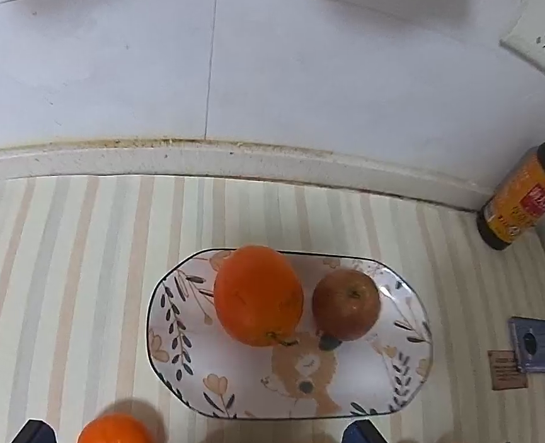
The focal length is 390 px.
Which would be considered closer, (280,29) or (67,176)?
(280,29)

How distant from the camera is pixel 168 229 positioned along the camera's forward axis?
1.294 ft

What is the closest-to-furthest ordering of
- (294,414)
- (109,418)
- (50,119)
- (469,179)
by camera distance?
(109,418) < (294,414) < (50,119) < (469,179)

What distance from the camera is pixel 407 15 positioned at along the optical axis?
296 millimetres

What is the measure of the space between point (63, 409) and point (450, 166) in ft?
1.696

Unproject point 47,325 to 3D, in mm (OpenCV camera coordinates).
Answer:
(-210, 91, 308)

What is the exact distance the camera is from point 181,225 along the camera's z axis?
1.311 ft

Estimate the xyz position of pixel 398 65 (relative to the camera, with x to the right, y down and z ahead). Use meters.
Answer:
(0.126, -0.156, 0.345)

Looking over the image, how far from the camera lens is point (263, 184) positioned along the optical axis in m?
0.454

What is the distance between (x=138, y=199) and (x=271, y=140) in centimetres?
16.0

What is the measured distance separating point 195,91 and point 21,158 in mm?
211

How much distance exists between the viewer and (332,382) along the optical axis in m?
0.330

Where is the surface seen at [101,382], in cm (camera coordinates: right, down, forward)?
(-14.9, 13.7, 29.1)

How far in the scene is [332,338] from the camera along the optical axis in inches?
13.99

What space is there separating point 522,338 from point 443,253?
0.517 feet

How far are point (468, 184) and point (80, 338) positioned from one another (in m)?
0.510

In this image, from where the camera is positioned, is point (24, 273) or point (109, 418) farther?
point (24, 273)

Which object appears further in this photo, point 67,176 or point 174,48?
point 67,176

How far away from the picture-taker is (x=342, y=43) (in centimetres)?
32.4

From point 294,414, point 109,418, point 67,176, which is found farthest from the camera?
point 67,176

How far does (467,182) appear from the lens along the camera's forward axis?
0.491 metres

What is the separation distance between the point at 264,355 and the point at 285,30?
0.290 m

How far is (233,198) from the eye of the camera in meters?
0.434
